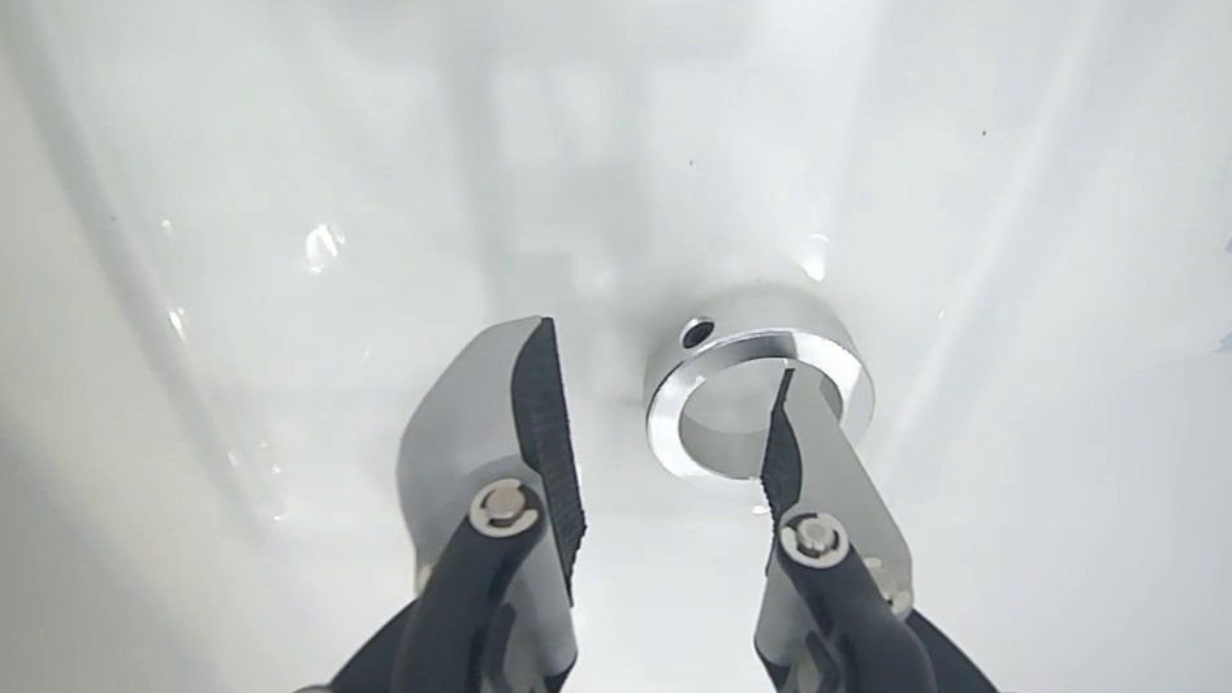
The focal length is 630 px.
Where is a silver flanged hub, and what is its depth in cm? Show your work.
Pixel: (746, 328)
Edges: (646, 421), (852, 342)
Size in pixels = √((852 - 646)² + (421 - 342)²) = 221 px
Actual size ≈ 4.6 cm
Depth = focal length · actual size / size in pixels = 630 · 4.6 / 221 = 13.1 cm
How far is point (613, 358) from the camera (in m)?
0.14
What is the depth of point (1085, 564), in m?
0.23
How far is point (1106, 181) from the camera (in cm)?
12.1
